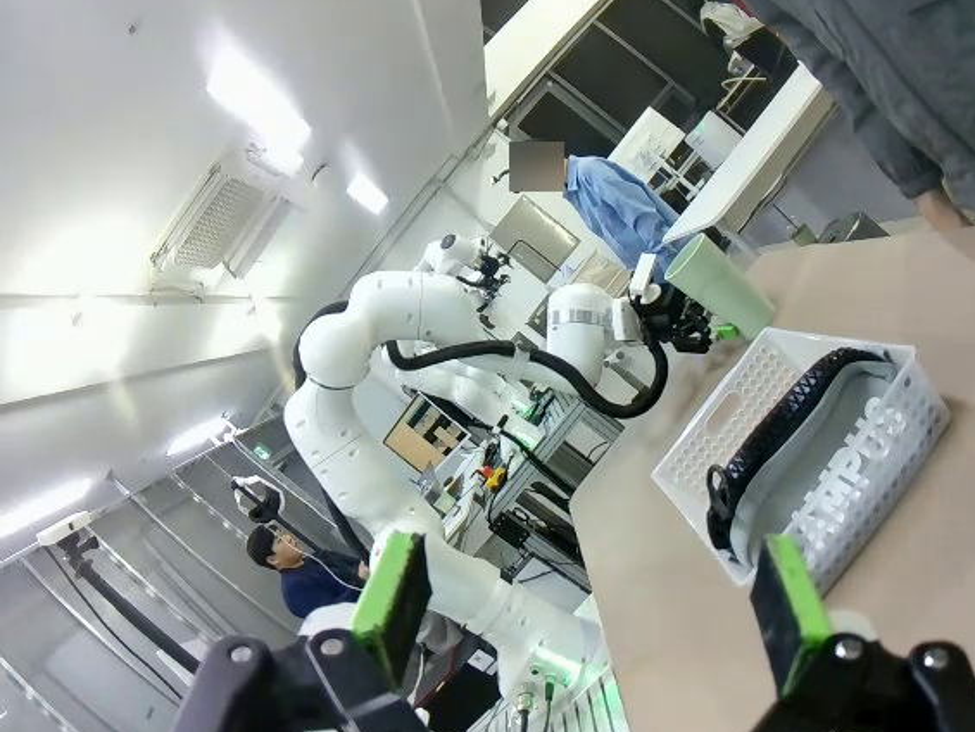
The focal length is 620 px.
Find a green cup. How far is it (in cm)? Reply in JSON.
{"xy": [699, 270], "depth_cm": 84.4}
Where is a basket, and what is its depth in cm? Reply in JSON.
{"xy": [860, 477], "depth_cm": 41.3}
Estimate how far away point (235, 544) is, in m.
3.646
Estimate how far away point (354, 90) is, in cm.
301.7
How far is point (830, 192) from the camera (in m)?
2.887
